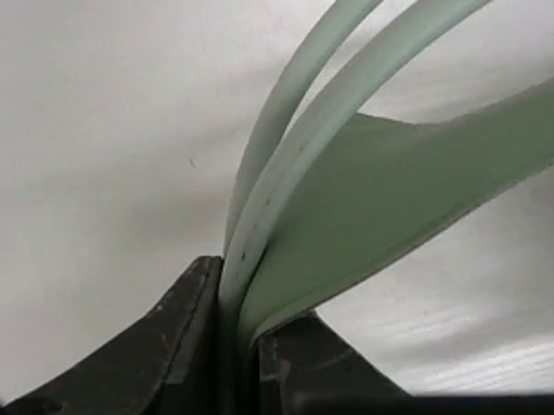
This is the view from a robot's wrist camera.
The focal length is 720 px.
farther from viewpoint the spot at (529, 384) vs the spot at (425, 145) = the spot at (529, 384)
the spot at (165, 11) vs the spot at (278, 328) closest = the spot at (278, 328)
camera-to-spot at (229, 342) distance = 116 millimeters
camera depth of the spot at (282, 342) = 99 millimeters
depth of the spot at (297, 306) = 108 millimeters
